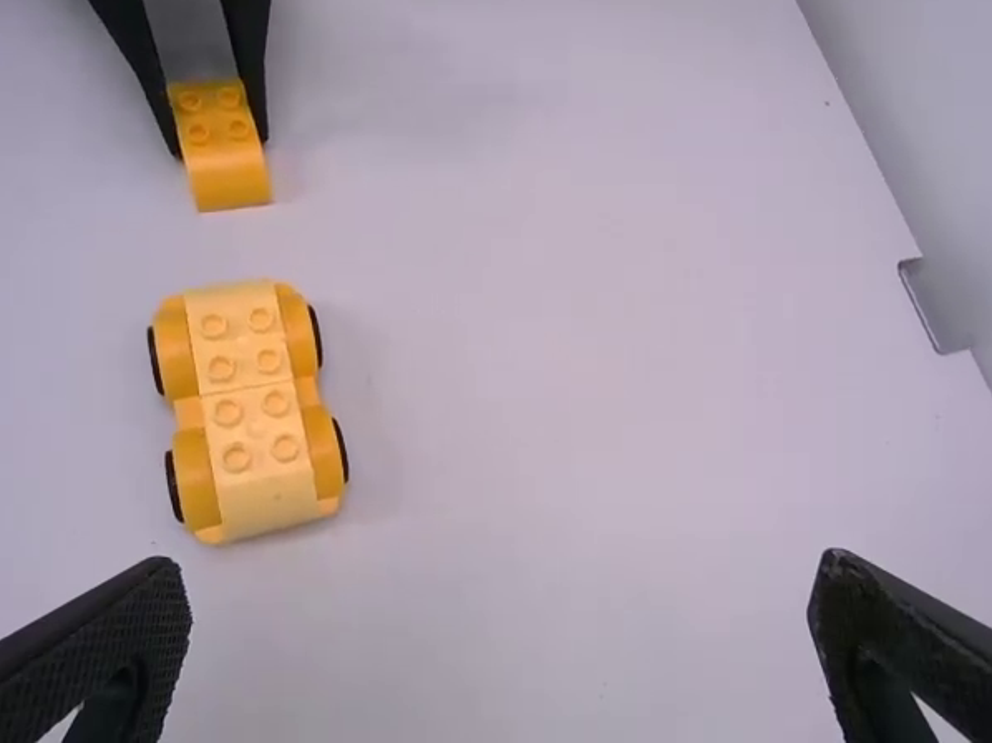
Operator: What's the remaining forward stroke to the yellow car at (256, 460)?
Robot: about 11.2 cm
Operator: How far above or below the gripper's pointing line is the yellow block at (223, 155) in the wrist camera image?
Robot: 2.9 cm up
Operator: can u tell if the yellow block at (223, 155) is left or right of gripper
Robot: left
Operator: Should the hand be moved left or right to match up with the yellow car at (256, 460)?
Robot: left
Operator: Let me know the depth of the yellow block at (223, 155).
Robot: about 27.2 cm
